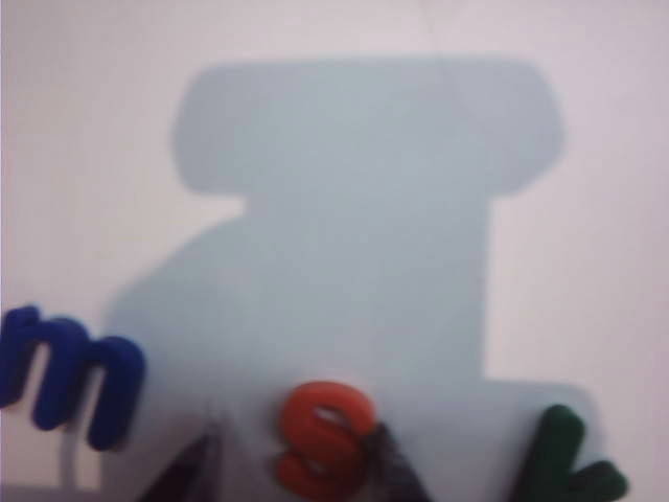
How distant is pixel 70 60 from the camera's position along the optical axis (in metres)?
0.10

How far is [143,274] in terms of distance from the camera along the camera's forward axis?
10.2 cm

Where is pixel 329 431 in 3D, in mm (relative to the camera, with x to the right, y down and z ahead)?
(-2, 37, 96)

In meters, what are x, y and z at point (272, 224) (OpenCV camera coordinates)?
(-0.014, -0.005, 0.099)

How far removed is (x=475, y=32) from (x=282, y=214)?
0.172ft

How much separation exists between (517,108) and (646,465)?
7.5cm

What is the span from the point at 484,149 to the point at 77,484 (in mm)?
113

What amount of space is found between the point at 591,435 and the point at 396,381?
0.130ft

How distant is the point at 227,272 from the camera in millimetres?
100

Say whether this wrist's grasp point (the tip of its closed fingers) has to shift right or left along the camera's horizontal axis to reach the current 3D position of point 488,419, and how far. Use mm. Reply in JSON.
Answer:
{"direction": "right", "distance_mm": 39}

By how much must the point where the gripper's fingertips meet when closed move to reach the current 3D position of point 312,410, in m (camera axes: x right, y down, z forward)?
(0.003, -0.004, 0.001)

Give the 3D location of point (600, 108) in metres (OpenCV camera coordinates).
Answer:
(0.050, -0.027, 0.093)

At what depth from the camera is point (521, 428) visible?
0.315 feet

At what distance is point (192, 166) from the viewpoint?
0.329 ft

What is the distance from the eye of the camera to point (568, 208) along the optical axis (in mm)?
94

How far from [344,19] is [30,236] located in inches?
3.20

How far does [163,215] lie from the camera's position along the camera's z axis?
101 millimetres

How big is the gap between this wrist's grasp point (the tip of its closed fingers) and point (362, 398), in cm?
1.5

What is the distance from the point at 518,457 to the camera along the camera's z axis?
96 mm

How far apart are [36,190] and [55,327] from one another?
0.03m

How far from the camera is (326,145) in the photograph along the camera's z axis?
9.7 centimetres
